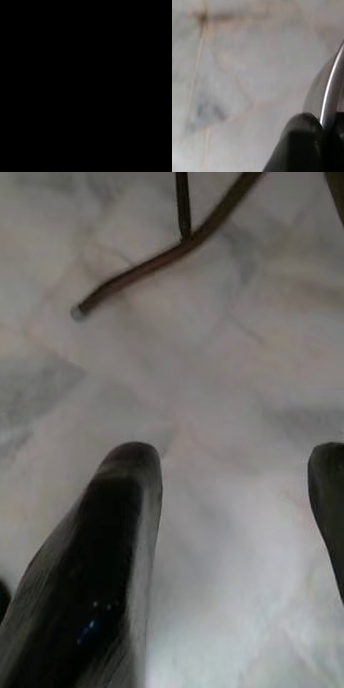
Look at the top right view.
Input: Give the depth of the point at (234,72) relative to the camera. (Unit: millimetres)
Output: 690
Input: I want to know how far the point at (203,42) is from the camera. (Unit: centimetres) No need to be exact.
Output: 71
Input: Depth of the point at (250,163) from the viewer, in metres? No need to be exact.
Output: 0.66
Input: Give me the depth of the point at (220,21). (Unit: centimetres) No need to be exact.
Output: 71
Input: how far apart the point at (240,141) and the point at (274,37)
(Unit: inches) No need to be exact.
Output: 11
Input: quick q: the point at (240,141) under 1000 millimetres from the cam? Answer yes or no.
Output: yes
